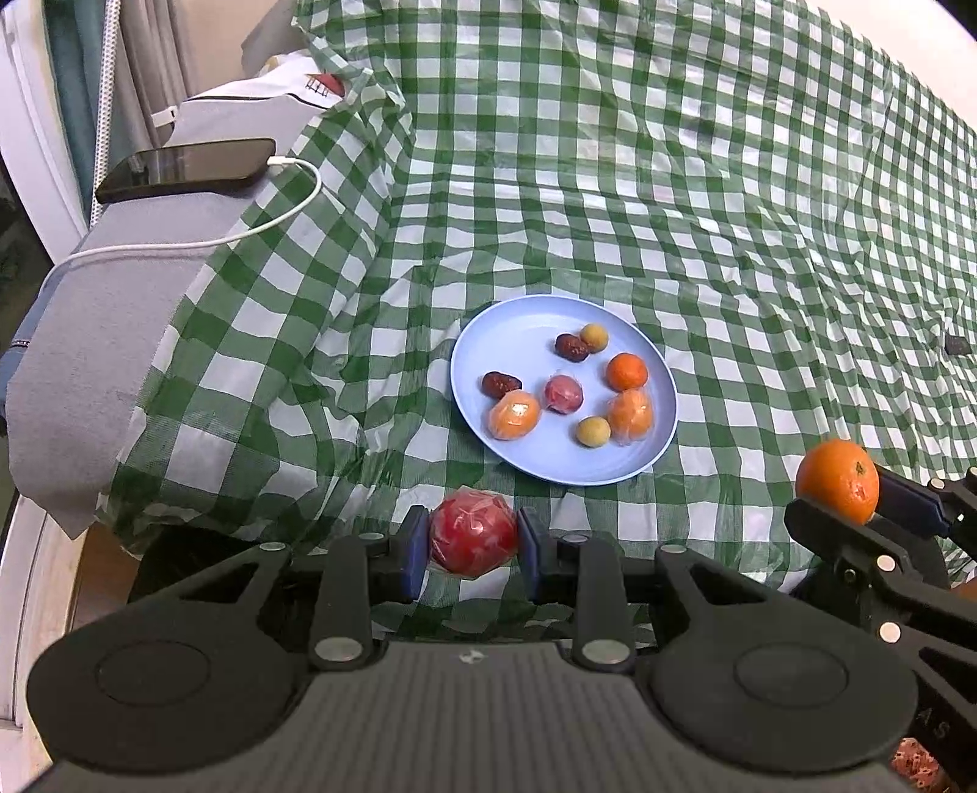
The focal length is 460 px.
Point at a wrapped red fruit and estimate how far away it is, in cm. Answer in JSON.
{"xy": [474, 540], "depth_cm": 13.6}
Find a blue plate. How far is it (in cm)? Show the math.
Location: (483, 329)
Endpoints: (465, 327), (663, 453)
Size in pixels = √((663 - 465)² + (453 - 327)²) = 235 px
Physical size ≈ 20.0 cm
Distance = focal length · physical size / size in pixels = 460 · 20.0 / 235 = 39.1 cm
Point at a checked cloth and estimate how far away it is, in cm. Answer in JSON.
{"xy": [733, 182], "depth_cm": 58.6}
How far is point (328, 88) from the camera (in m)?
0.441
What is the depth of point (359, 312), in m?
0.416
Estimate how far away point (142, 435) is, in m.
0.190
